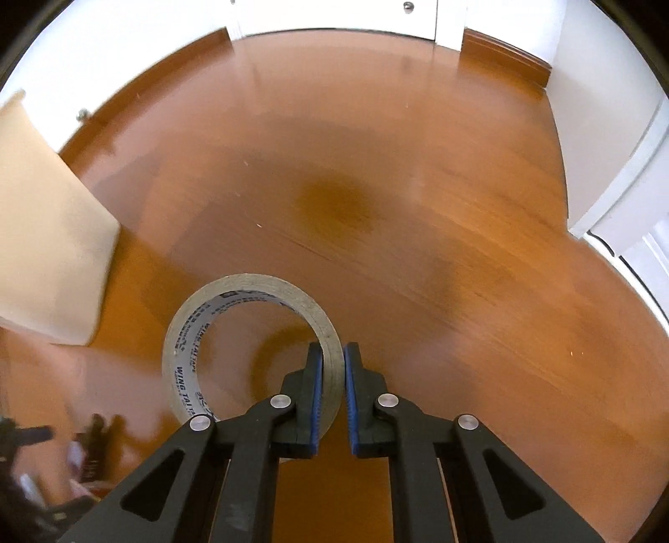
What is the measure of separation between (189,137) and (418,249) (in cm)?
36.5

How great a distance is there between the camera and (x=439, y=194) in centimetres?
21.9

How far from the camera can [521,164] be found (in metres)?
0.232

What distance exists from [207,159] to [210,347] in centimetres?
23.5

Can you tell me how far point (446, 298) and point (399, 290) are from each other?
0.037 m

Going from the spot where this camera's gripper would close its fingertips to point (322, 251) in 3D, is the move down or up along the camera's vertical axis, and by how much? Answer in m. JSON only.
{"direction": "up", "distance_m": 0.063}

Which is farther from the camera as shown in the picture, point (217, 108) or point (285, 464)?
point (217, 108)

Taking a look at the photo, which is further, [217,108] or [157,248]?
[217,108]

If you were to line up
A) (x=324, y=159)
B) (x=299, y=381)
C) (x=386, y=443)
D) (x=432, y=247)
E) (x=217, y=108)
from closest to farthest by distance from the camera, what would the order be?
(x=386, y=443) → (x=299, y=381) → (x=432, y=247) → (x=324, y=159) → (x=217, y=108)

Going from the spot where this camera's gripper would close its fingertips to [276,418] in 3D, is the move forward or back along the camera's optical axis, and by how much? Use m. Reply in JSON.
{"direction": "back", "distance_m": 0.062}

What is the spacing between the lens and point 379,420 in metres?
0.071

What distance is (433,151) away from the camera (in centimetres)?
24.3

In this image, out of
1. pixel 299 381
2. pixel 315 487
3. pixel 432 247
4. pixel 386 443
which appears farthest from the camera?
pixel 432 247

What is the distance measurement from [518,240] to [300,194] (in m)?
0.210

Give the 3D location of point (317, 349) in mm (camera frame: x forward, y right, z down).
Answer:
(108, -8, 28)

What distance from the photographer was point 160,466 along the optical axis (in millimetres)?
43

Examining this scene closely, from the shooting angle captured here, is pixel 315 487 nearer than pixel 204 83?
Yes

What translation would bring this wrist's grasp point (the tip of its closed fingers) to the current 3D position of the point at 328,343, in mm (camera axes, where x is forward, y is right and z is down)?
(-18, -4, -11)

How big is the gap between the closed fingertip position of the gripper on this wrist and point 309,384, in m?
0.044

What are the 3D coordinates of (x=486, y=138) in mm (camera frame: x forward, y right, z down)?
(252, 194, -188)

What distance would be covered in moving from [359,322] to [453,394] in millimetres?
86

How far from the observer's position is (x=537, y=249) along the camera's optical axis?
0.190 meters

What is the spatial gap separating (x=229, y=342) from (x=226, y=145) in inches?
9.82

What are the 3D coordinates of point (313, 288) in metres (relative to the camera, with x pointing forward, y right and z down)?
(0.192, -0.017, 0.003)

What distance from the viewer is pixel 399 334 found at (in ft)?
0.578

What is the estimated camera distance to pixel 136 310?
20.0cm

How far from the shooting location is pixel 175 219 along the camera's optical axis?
0.773 ft
